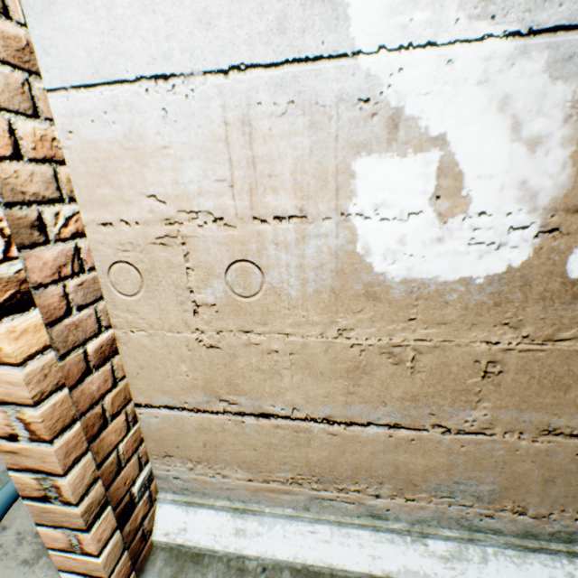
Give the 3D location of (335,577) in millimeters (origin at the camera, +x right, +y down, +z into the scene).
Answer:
(169, 1046, 1048)

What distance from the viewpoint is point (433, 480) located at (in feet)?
3.16

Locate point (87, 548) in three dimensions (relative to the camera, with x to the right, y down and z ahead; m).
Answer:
(-0.60, 0.77, 0.86)

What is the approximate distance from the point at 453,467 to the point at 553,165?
90 centimetres

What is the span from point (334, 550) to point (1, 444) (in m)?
1.11

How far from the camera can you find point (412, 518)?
104 centimetres

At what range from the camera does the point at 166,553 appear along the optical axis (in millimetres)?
1144

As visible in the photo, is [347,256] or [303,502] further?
[303,502]

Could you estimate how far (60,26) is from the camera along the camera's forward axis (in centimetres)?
68

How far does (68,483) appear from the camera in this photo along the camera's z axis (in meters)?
0.76

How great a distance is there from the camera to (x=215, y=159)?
723 millimetres

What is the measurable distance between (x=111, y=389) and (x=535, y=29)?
1.40 m

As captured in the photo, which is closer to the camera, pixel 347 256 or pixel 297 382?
pixel 347 256

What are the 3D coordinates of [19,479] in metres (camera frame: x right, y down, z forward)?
(-0.73, 0.52, 0.79)

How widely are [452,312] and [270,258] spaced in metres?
0.50

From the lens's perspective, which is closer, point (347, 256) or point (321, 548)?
point (347, 256)

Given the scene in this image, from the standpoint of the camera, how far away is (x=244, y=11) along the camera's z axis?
613 mm

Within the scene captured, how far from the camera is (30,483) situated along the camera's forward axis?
31.0 inches

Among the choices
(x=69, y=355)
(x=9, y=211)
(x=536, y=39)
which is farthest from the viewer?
(x=69, y=355)

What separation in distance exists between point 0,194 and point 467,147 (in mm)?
1026

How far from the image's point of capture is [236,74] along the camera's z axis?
65 cm

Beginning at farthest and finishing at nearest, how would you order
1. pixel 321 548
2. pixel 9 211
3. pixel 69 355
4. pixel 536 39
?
pixel 321 548 > pixel 69 355 > pixel 9 211 > pixel 536 39

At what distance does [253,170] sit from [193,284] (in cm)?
36
